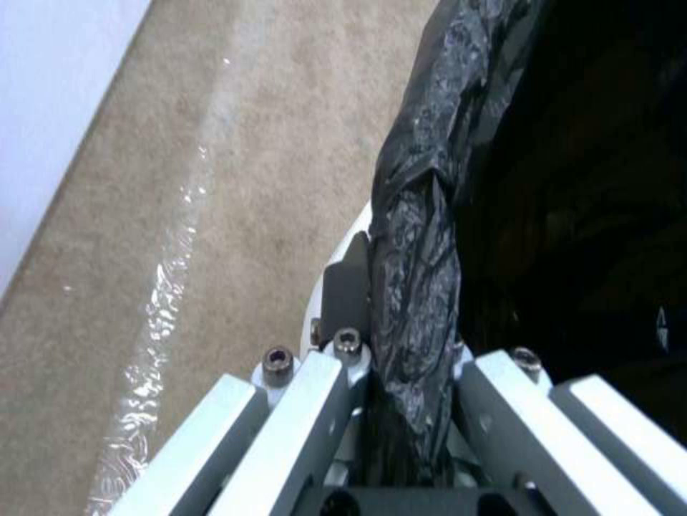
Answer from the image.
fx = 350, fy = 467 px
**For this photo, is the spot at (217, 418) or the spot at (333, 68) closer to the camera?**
The spot at (217, 418)

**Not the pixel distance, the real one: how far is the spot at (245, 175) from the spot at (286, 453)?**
52.1 cm

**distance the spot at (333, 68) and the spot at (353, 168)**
20.0 cm

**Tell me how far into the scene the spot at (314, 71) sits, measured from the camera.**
69.3 cm

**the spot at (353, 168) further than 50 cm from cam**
Yes

